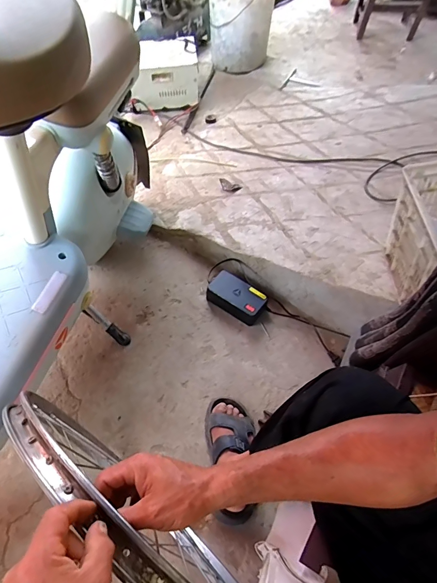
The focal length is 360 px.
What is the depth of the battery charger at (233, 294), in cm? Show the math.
Opposite edges: (209, 281), (262, 313)
Physical size ≈ 18.0 cm
Size in the image = √((262 - 209)² + (313 - 281)²) = 62 px
Distance from the camera = focal length × physical size / size in the image = 360 × 18.0 / 62 = 104.5 cm
